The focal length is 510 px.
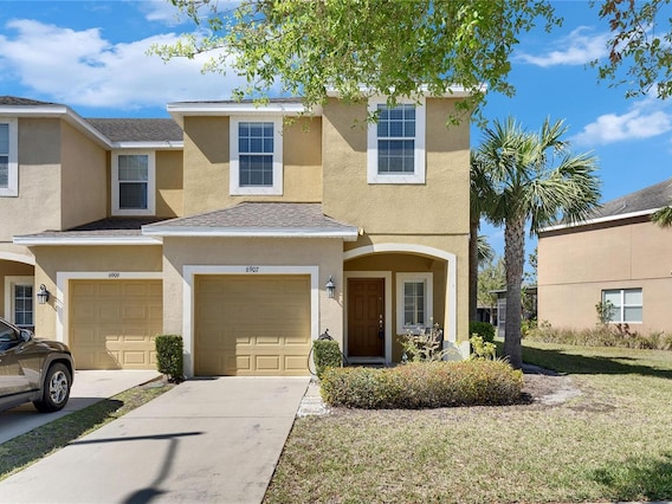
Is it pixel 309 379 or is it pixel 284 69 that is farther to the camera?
pixel 309 379

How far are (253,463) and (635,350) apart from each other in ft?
61.3

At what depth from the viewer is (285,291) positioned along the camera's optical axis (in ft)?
39.4

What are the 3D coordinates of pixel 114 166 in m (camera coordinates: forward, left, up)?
(15.38, 6.67, 2.58)

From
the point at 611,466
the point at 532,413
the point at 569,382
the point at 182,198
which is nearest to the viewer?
the point at 611,466

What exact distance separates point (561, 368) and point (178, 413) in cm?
1036

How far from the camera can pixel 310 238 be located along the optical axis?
11.6 m

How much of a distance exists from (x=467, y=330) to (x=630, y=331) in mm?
14136

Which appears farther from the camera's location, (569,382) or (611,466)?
(569,382)

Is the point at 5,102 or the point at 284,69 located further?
the point at 5,102

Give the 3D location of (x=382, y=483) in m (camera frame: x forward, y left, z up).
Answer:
(5.39, -0.50, -2.45)

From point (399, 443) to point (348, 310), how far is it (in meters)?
7.82

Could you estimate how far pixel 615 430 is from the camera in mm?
7440

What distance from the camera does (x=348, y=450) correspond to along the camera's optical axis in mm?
6456

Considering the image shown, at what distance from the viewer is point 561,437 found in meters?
7.04

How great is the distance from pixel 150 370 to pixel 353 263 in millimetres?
5980

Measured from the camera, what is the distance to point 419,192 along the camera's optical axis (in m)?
12.2

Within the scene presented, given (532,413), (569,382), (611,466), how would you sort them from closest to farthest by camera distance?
(611,466) → (532,413) → (569,382)

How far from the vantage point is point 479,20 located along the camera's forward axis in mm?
5060

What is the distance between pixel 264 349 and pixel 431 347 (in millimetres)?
3850

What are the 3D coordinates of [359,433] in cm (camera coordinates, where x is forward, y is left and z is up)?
(719, -33, -256)

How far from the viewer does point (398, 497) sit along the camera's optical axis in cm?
504

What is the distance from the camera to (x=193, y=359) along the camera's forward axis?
1170 centimetres
